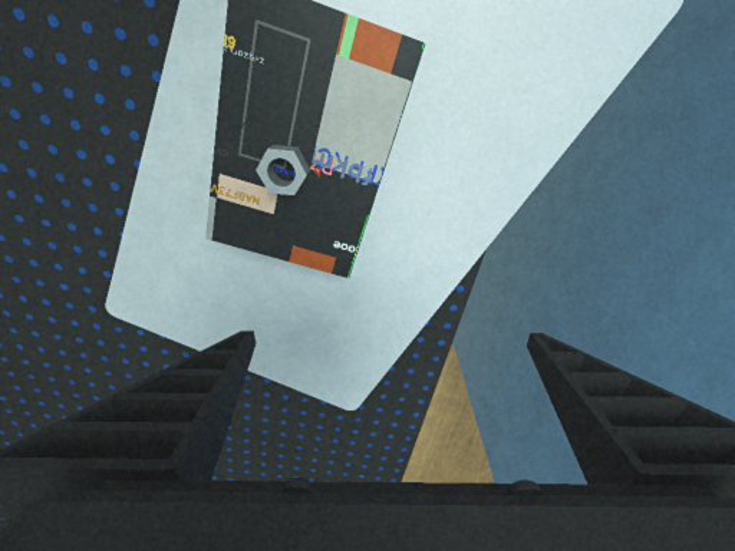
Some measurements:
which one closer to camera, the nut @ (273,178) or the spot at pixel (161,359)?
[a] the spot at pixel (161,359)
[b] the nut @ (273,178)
[b]
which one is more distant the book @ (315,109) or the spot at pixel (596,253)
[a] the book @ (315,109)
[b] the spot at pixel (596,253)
[b]
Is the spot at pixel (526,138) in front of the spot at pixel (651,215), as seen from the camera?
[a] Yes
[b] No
[a]
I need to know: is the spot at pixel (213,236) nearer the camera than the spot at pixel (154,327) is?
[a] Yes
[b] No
[a]
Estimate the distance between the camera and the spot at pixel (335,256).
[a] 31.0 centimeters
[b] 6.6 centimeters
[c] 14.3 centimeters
[a]
